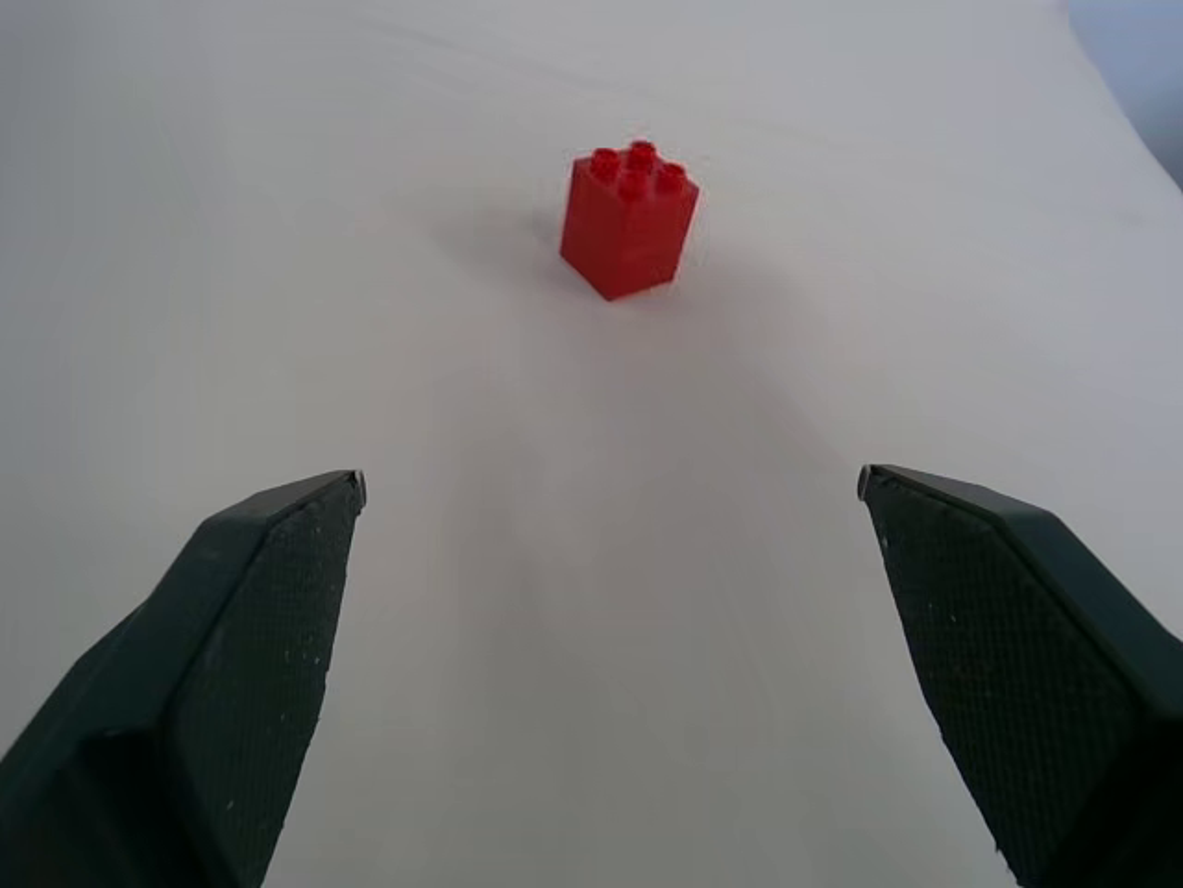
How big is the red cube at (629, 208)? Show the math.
Actual size ~ 5.2 cm
Endpoints: (614, 299), (642, 140)
Apparent size = sqrt((642 - 614)**2 + (299 - 140)**2) = 161 px
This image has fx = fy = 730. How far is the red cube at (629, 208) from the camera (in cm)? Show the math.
Distance = focal length * actual size / apparent size = 730 * 5.2 / 161 = 23.6 cm
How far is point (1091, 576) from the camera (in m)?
0.07
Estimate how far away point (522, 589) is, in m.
0.16
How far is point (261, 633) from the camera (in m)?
0.07
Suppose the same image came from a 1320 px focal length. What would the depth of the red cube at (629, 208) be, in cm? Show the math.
Distance = focal length * actual size / apparent size = 1320 * 5.2 / 161 = 42.6 cm
